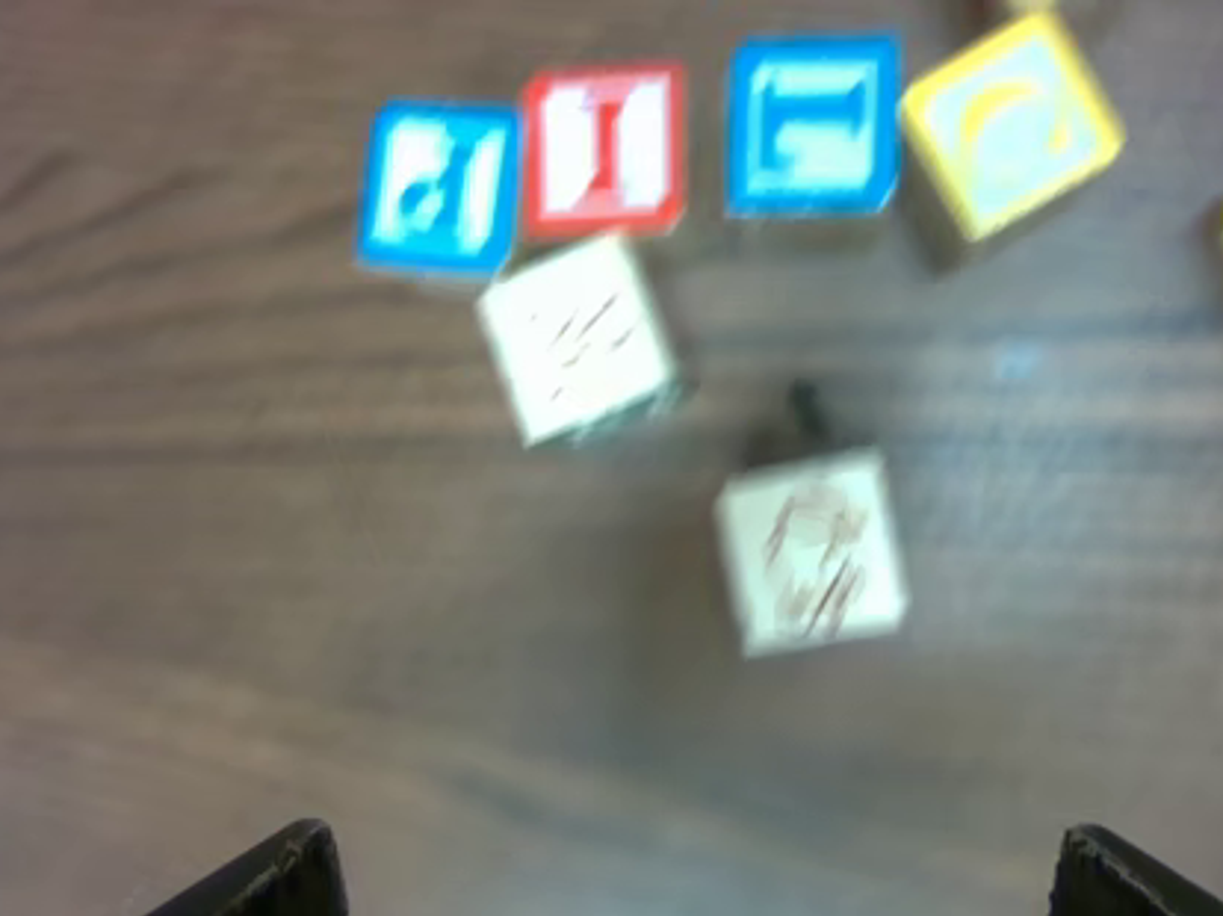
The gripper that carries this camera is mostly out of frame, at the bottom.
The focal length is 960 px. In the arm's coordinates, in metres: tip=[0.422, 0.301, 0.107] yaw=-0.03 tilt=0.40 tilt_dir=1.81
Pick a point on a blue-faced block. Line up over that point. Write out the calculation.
Blue-faced block: at (447, 146)
Spot straight below the gripper: (752, 669)
Error right in the image ~ -0.057 m
Error up in the image ~ 0.103 m
Image right, in the arm's axes = (cos(yaw), sin(yaw)) = (cos(-0.03), sin(-0.03)) = (1.000, -0.030)
Image up, in the arm's axes = (-sin(yaw), cos(yaw)) = (0.030, 1.000)
Move = error right * image right + error up * image up = -0.057 * (1.000, -0.030) + 0.103 * (0.030, 1.000) = (-0.054, 0.105) m
New position = tip + move = (0.422, 0.301) + (-0.054, 0.105) = (0.368, 0.406) m
Length of the move = sqrt((-0.054)**2 + 0.105**2) = 0.118 m
Lined up before moving (within 0.02 m)? 0.118 >= 0.02, so no
